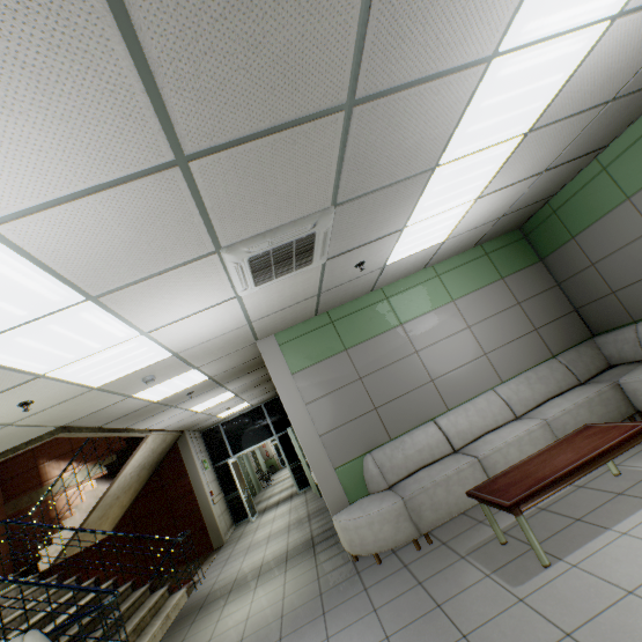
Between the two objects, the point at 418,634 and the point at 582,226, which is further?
the point at 582,226

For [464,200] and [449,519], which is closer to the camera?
[464,200]

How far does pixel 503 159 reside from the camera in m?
3.72

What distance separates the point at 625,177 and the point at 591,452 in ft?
12.0

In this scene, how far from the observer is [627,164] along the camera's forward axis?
15.4ft

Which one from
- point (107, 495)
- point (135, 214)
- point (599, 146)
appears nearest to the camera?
point (135, 214)

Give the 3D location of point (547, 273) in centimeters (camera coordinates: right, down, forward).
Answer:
(391, -82, 644)

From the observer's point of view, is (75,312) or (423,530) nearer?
(75,312)

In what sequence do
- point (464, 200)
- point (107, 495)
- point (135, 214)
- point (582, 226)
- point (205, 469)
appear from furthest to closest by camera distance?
point (205, 469) > point (107, 495) > point (582, 226) > point (464, 200) > point (135, 214)

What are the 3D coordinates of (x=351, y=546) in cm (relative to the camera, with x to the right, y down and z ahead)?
(37, 282, 464)

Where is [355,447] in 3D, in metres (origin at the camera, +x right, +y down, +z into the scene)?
(0.50, 1.83, 5.40)

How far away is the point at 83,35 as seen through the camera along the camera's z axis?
1269 millimetres

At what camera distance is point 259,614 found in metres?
4.65

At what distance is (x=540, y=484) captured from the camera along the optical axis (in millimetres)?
3165

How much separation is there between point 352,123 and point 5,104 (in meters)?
1.69

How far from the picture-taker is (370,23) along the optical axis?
67.8 inches

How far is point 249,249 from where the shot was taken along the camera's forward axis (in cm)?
299

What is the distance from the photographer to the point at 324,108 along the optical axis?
6.76 feet

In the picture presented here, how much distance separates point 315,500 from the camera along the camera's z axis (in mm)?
10092

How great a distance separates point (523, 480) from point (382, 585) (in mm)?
1869

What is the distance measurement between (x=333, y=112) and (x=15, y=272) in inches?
81.6

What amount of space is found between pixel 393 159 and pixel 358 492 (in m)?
4.36

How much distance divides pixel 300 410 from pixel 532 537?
3.20 meters
